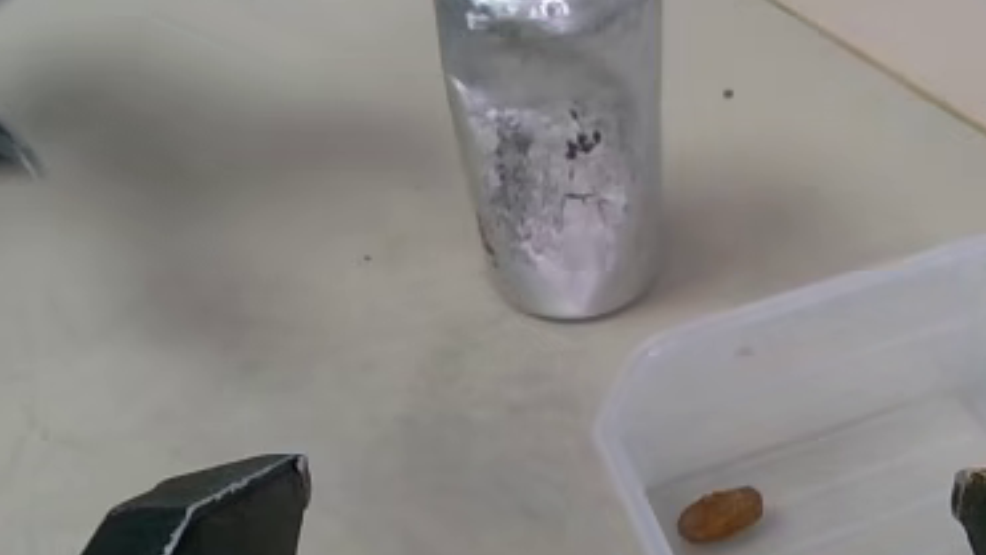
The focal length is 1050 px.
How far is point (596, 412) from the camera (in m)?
0.263
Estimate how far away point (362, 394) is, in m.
0.271
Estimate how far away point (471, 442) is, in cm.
25.9
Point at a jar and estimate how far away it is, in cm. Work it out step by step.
Pixel: (546, 86)
Edges: (451, 98), (660, 78)
Size in the image = √((660 - 451)² + (98 - 78)²) = 210 px
Real size ≈ 4.9 cm
Depth = focal length · real size / size in the image = 1050 · 4.9 / 210 = 24.5 cm
